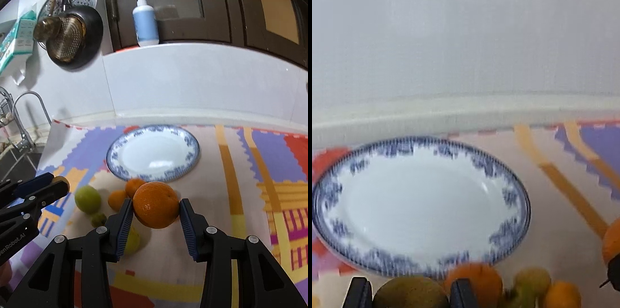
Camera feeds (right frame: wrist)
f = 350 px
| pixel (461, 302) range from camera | 9.7cm |
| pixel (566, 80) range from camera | 50.6cm |
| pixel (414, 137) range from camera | 43.8cm |
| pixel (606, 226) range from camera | 35.2cm |
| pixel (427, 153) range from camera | 42.0cm |
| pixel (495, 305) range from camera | 23.0cm |
